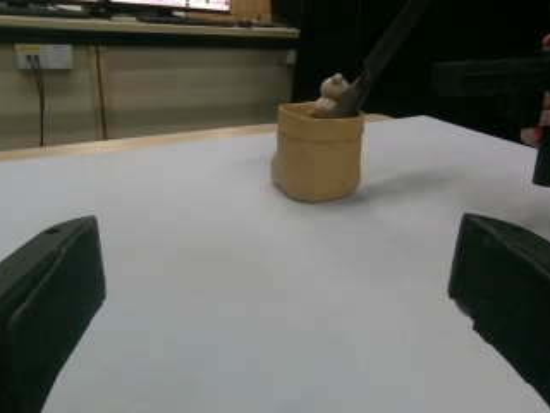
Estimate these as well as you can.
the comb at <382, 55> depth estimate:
13 in
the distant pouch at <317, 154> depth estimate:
13 in
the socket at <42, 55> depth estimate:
46 in
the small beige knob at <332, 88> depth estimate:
14 in
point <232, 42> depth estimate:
58 in
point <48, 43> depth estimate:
46 in
